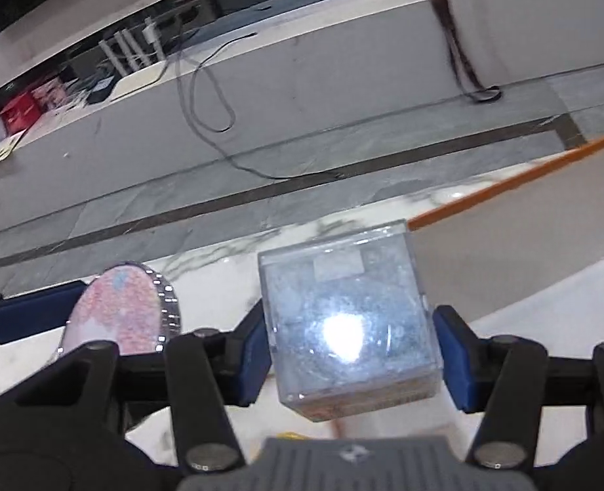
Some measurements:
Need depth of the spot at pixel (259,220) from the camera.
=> The spot at pixel (259,220) sits about 1.20 meters away.
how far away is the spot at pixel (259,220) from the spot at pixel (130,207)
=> About 0.53 meters apart.
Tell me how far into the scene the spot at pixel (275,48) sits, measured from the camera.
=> The camera is 1.20 meters from the spot at pixel (275,48).
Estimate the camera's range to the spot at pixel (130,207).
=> Looks like 1.49 meters.
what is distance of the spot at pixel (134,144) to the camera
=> About 1.45 meters from the camera.
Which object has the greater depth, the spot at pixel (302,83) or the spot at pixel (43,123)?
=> The spot at pixel (43,123) is further away.
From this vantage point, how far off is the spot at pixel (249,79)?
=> 1.27 meters, roughly.
